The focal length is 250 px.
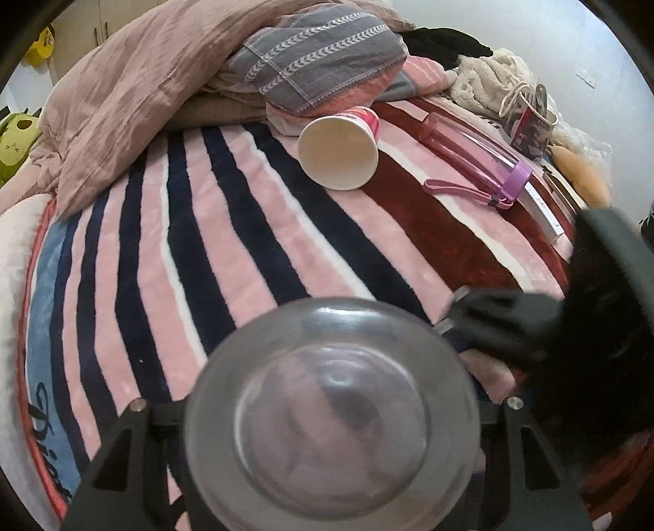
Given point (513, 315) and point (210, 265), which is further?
point (210, 265)

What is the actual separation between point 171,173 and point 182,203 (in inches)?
3.61

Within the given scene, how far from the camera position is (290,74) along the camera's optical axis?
0.836 ft

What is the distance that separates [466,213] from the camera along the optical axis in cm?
25.0

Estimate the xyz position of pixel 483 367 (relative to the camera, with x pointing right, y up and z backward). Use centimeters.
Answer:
(13.0, -7.6, -16.8)

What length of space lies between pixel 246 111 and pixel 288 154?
17.2cm

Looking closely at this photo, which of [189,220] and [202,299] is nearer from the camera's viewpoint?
[202,299]

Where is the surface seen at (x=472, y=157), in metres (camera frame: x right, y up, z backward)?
(0.201, 0.164, -0.274)

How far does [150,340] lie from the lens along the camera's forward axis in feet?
0.539

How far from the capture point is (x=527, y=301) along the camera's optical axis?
116 millimetres

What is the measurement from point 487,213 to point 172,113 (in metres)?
0.475

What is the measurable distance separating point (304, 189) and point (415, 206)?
0.394ft

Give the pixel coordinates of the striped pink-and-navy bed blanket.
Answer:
[204,228]

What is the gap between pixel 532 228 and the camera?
0.251 m

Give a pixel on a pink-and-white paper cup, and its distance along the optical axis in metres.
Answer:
[338, 152], 0.224 metres

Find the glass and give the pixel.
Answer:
[330,411]

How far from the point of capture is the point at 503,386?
160 mm

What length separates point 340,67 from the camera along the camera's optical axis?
0.833ft

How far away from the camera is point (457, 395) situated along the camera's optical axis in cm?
6.4

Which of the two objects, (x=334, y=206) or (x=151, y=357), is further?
(x=334, y=206)
